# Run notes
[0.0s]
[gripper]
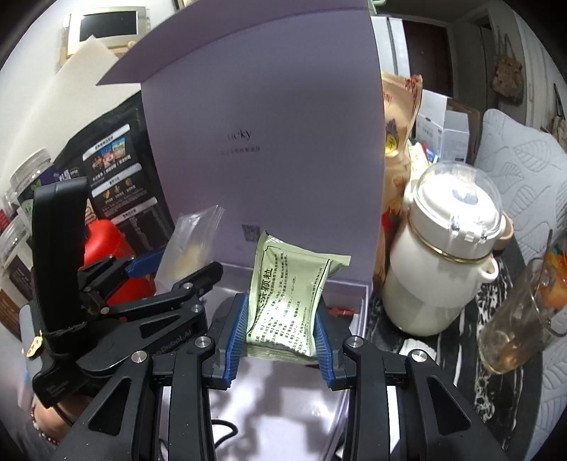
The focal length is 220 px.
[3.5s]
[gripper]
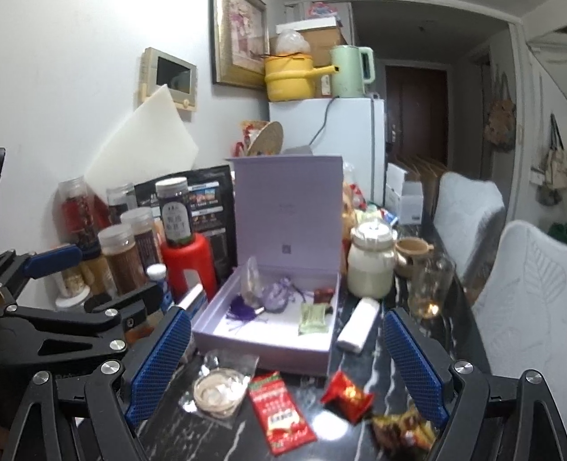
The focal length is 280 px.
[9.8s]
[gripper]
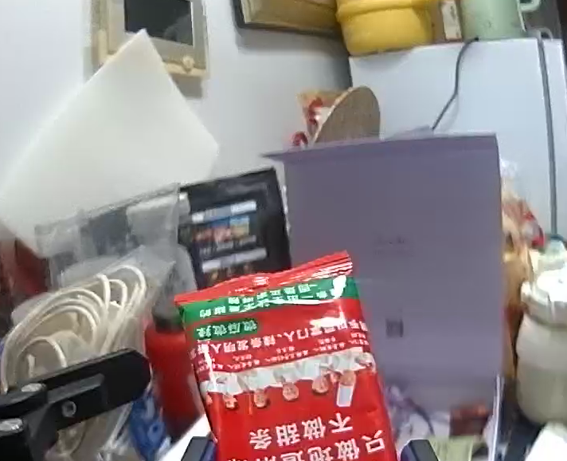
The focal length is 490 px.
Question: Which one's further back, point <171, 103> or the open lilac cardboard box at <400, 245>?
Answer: Point <171, 103>

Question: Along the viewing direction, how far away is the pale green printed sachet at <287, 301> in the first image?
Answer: 11.3 centimeters

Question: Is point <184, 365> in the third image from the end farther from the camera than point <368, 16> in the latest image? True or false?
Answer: False

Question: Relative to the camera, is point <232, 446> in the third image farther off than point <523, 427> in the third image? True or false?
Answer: False

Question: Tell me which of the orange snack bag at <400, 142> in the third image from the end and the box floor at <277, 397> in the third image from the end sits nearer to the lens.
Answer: The orange snack bag

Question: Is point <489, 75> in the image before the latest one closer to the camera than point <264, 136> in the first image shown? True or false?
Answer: False

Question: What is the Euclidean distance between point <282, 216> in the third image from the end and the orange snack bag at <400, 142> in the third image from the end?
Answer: 11.0 centimeters

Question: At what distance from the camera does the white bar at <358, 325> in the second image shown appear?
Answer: 45.1 centimeters

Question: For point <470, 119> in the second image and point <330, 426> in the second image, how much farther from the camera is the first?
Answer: 228.6 centimeters

